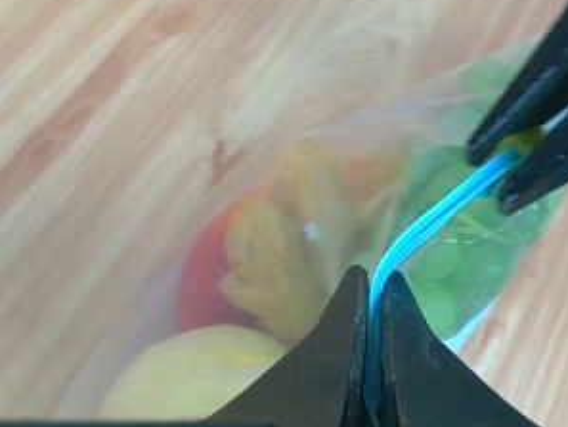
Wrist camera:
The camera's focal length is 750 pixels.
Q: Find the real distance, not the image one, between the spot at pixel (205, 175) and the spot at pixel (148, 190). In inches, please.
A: 1 inch
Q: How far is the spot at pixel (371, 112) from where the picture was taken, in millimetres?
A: 353 millimetres
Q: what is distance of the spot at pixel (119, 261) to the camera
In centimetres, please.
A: 32 centimetres
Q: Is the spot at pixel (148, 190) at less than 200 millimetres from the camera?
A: no
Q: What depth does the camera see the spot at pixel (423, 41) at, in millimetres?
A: 379 millimetres
